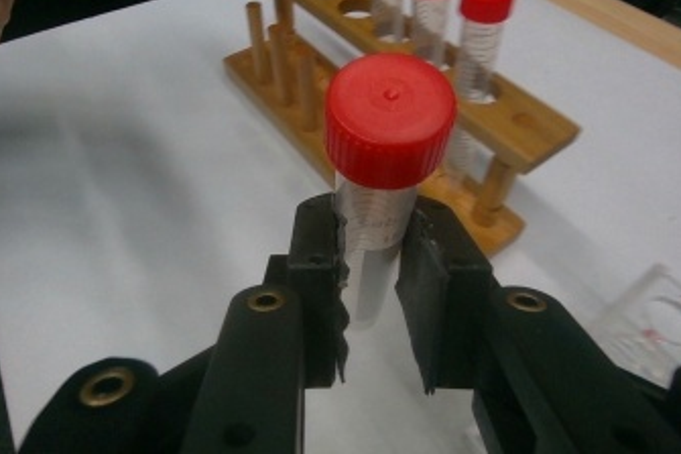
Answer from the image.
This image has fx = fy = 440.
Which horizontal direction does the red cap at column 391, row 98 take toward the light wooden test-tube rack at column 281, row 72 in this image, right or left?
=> left
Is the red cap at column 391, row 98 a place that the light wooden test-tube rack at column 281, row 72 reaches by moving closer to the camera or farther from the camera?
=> closer
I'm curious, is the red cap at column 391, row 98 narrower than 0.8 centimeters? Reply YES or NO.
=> NO
